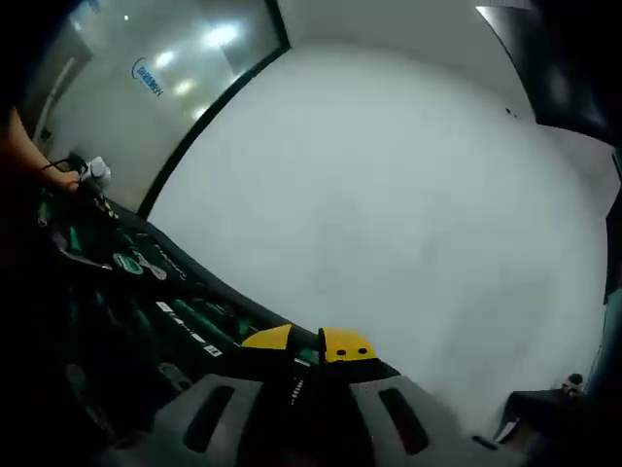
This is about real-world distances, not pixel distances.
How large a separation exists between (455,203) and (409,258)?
0.910ft

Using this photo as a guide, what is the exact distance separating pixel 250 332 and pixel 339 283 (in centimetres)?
36.8

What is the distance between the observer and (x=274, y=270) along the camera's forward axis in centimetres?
64.2

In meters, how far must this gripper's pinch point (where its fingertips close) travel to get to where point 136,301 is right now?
0.20

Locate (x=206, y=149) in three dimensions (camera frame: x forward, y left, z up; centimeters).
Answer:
(87.4, 50.4, 41.8)

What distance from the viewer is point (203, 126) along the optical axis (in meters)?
0.93

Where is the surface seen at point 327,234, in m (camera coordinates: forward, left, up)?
(0.646, -0.060, -0.004)

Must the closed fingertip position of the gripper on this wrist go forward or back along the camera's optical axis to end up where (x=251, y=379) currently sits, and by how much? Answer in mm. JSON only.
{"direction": "back", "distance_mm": 69}

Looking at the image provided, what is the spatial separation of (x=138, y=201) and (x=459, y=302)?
1434 millimetres

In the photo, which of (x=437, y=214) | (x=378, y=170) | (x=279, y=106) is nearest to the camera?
(x=437, y=214)

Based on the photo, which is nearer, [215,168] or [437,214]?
[437,214]

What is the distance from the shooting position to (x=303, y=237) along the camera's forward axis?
657 mm

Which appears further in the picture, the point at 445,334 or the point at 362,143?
the point at 362,143

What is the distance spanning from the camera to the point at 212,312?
0.27 m

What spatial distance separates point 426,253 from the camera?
1.864 ft

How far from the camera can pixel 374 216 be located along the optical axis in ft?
2.08

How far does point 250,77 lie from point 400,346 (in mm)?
1593

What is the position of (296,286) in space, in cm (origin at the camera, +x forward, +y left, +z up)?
(61.6, 3.4, -16.2)

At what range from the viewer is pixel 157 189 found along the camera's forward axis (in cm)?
84.7

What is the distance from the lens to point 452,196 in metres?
0.60

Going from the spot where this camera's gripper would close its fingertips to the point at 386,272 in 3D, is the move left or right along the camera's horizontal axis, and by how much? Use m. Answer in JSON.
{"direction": "right", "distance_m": 0.223}

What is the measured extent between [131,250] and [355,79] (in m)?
1.19

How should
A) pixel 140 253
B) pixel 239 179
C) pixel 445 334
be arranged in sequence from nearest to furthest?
pixel 140 253 → pixel 445 334 → pixel 239 179

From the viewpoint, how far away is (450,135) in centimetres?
66.9

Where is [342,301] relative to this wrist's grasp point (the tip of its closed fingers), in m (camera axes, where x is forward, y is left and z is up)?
(0.451, -0.090, -0.144)

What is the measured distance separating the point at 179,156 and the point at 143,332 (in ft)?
3.48

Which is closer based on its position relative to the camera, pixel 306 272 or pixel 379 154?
pixel 306 272
